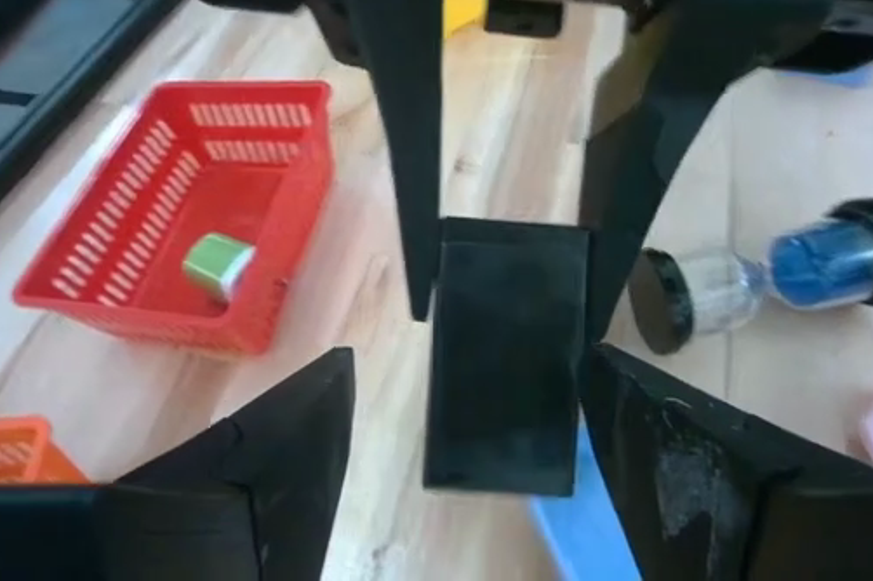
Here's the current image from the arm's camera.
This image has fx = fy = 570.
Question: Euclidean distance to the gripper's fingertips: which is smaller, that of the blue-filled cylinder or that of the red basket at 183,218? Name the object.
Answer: The blue-filled cylinder.

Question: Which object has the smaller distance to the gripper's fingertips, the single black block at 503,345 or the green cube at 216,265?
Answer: The single black block.

